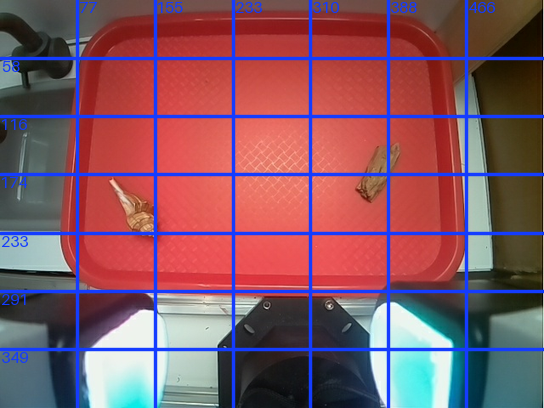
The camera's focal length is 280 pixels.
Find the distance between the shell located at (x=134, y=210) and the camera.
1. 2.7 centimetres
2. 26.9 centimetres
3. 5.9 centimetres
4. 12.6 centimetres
2. 26.9 centimetres
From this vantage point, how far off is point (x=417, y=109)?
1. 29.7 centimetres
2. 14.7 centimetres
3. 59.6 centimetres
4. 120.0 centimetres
1. 29.7 centimetres
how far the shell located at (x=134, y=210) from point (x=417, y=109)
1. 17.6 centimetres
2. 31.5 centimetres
2. 31.5 centimetres
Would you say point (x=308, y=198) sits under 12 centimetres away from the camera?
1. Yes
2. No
2. No
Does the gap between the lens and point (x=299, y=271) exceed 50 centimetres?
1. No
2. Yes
1. No
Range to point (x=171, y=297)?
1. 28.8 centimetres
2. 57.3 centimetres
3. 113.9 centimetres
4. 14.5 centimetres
1. 28.8 centimetres
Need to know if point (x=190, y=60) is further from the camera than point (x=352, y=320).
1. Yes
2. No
1. Yes
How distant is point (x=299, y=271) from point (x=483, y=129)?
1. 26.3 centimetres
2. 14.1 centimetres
1. 26.3 centimetres
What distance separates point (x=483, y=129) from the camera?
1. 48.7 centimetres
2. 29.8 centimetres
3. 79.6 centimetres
2. 29.8 centimetres
